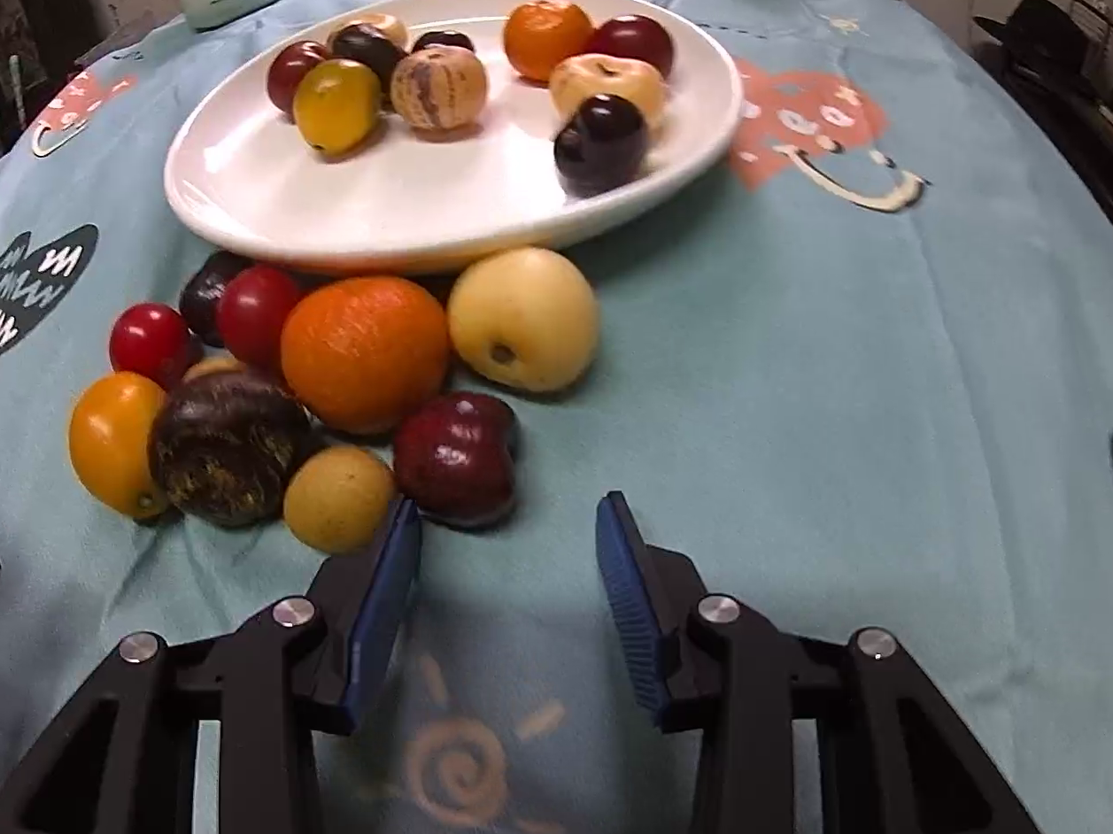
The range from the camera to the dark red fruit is 11.7cm.
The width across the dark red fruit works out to 2.7cm.
